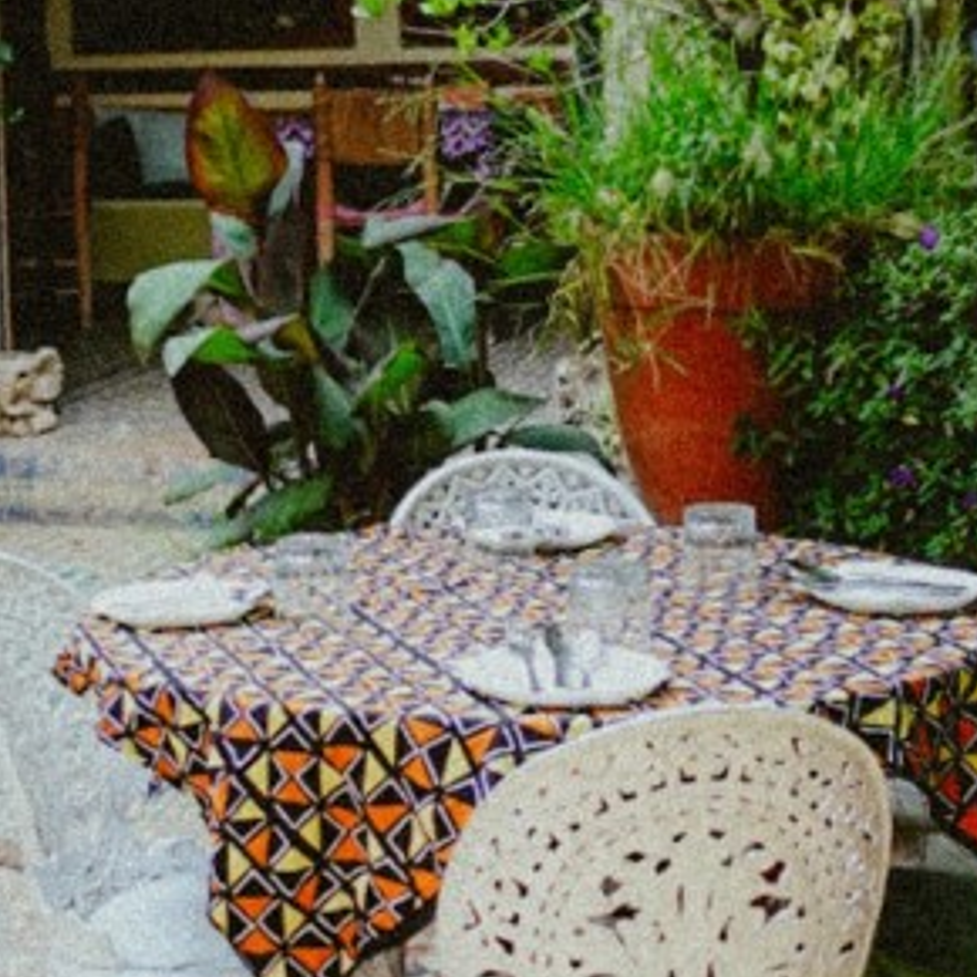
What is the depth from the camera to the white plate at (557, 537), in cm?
349.4
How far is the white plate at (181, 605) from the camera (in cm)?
316.5
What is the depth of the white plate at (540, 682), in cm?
279.7
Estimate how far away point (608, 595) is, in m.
2.932
